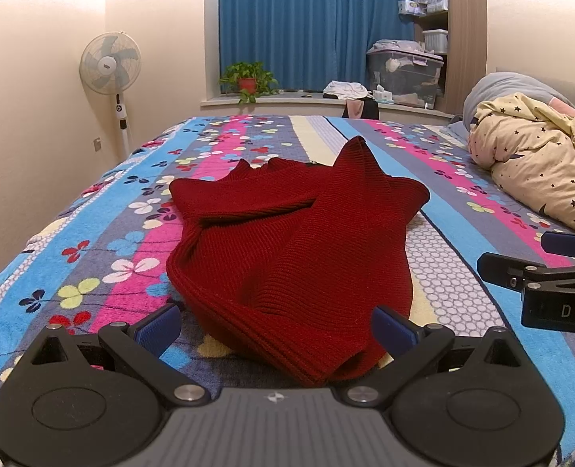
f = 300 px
Query: Do you think the point at 410,32 or the point at 52,291 is closer to the camera? Reply in plain English.
Result: The point at 52,291, I think.
Query: checking depth order, the point at 96,292 or the point at 87,15 nearer the camera? Reply in plain English.
Result: Going with the point at 96,292.
Query: Say the depth of the point at 442,298. No need to be exact. Reply in plain English.
Result: The camera is 35 cm from the point at 442,298.
Query: Where along the depth axis is the point at 162,338, counting from the camera? No need to be exact. Reply in plain English.
Result: Somewhere near 11 cm.
